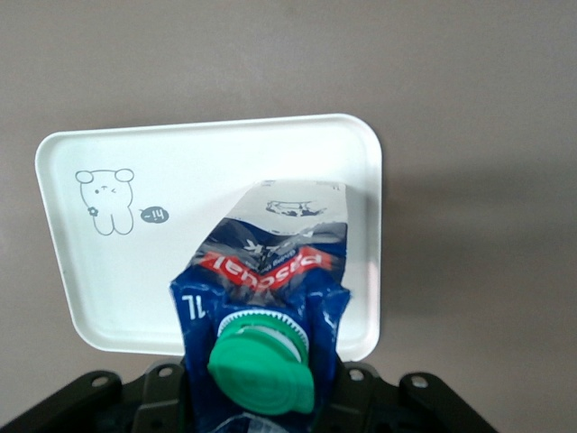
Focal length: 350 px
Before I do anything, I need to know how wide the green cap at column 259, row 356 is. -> My estimate is 3.0 cm.
